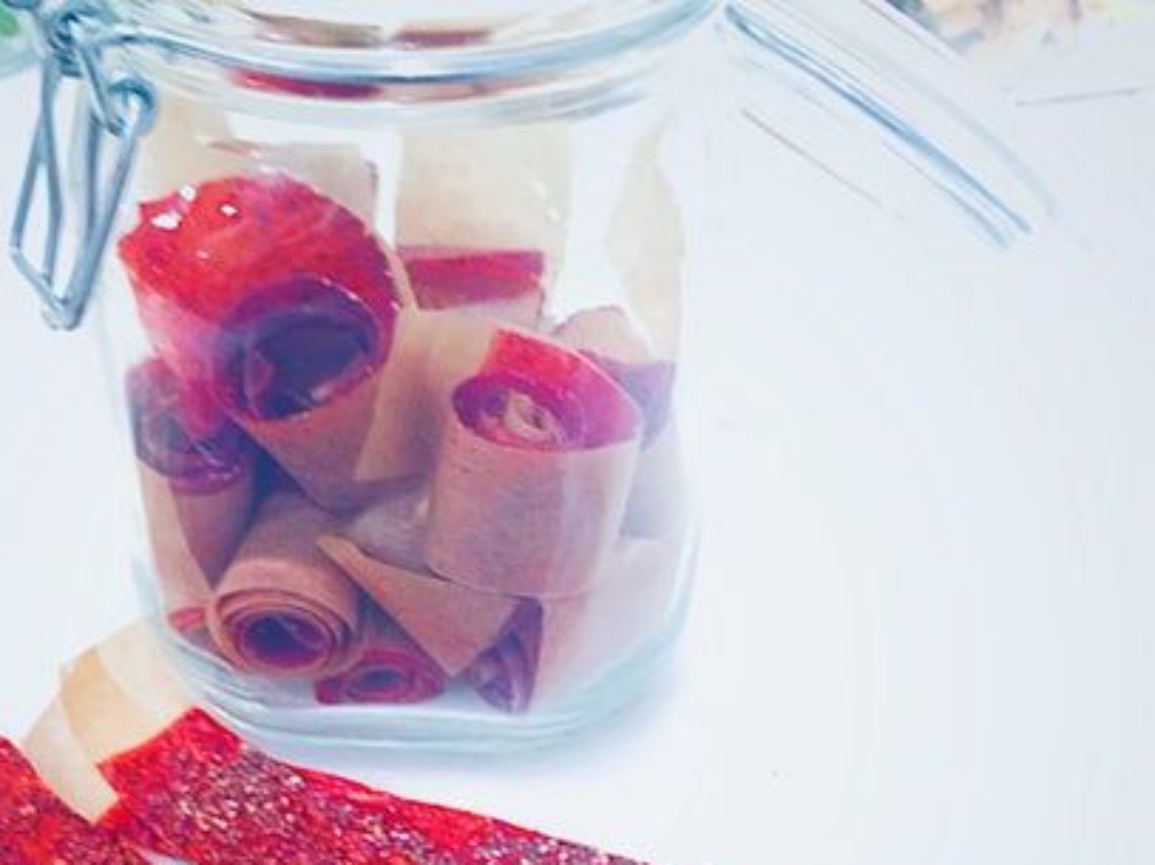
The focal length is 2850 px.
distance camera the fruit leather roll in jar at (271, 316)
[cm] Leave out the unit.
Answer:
44.9
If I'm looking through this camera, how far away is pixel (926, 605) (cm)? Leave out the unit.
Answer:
53.5
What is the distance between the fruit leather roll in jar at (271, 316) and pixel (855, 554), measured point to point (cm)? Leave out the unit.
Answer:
14.9
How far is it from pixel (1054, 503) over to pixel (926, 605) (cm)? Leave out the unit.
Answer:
4.6
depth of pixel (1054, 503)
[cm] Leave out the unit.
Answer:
56.3
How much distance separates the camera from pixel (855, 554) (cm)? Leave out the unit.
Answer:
54.9
